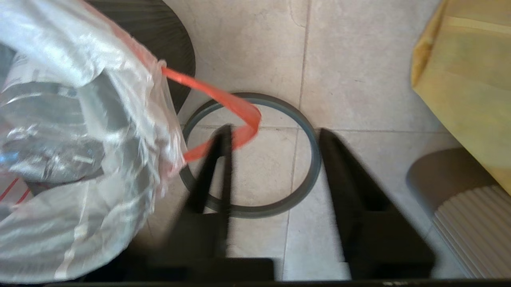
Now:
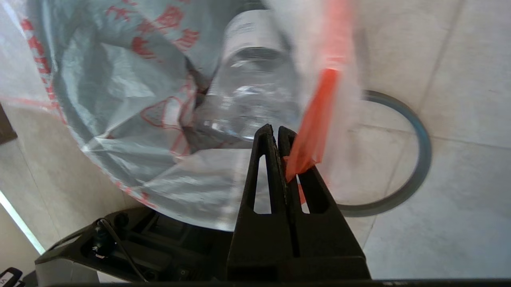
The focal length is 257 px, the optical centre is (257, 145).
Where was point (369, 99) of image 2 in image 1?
[250, 102]
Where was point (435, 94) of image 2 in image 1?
[310, 89]
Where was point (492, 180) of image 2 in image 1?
[377, 161]
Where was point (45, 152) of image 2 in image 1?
out of view
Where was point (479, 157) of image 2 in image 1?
[362, 142]
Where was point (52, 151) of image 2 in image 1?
out of view
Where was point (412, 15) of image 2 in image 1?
[268, 15]
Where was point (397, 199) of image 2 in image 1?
[303, 192]
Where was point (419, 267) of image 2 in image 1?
[339, 250]
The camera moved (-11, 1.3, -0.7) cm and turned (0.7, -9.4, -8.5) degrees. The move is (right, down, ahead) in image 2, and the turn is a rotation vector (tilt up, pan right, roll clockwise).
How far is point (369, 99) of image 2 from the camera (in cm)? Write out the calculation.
In image 1: (250, 102)
Lens distortion: small
With the camera's turn undone = (250, 102) rotated by (-0.7, 9.4, 8.5) degrees = (299, 107)
Shift in x = 299 - 369 = -70 px
Pixels from centre = 299 - 257 = 42 px
Depth = (focal length * move right - pixels from centre * move ahead) / shift = (257 * (-11) - 42 * (-0.7)) / (-70) = (-2827 - (-29.4)) / (-70) = -2797.6 / (-70) = 40.0 cm
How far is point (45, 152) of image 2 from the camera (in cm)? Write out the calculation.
In image 1: out of view, so can't triangulate
Estimated depth ≈ 69.5 cm
